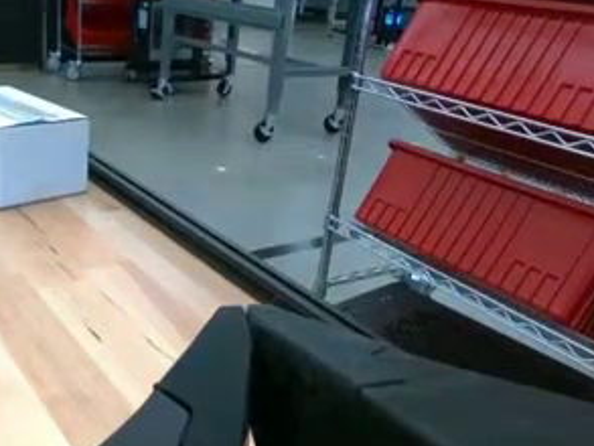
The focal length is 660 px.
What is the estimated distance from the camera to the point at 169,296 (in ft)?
1.535

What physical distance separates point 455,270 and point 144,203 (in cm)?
92.9

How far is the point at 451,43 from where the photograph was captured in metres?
1.382

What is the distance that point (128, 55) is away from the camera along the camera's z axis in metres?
4.346

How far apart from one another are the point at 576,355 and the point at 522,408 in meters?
1.251

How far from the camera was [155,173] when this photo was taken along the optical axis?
2819mm

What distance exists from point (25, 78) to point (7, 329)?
4.154 metres

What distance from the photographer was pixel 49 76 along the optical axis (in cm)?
429.9

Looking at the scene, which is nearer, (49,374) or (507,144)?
(49,374)

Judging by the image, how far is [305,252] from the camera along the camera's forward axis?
89.80 inches

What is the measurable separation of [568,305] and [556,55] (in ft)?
1.426

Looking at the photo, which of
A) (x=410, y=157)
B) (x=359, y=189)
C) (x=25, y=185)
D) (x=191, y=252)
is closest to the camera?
(x=191, y=252)

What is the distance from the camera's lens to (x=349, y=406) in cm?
6.5

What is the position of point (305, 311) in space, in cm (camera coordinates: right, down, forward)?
(0.3, 6.0, 45.3)

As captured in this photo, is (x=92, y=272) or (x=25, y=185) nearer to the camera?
(x=92, y=272)

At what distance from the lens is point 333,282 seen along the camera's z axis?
67.87 inches

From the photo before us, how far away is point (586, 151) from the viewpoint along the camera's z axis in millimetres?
1129

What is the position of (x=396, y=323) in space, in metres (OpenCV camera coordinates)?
(0.110, 0.116, 0.791)

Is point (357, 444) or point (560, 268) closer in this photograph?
point (357, 444)

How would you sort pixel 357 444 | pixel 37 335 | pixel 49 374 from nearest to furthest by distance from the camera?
1. pixel 357 444
2. pixel 49 374
3. pixel 37 335

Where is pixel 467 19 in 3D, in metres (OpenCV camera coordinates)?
(0.329, -0.406, 1.380)

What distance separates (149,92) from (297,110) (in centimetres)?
100.1

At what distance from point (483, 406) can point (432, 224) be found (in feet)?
4.643
